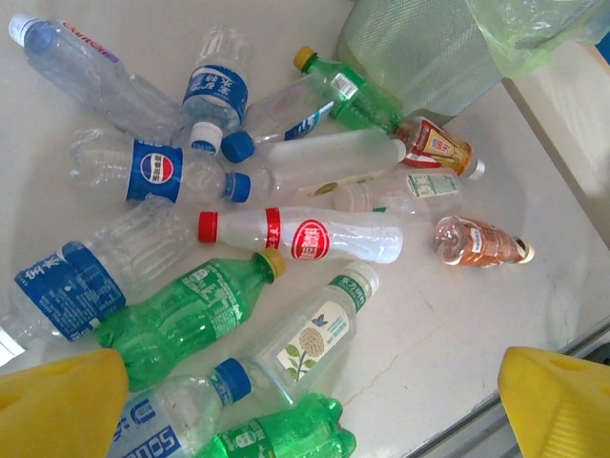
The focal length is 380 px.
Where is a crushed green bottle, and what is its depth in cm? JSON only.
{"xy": [360, 107], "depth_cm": 47.3}
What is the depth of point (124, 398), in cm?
9.4
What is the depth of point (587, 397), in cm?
6.5
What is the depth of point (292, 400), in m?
0.282
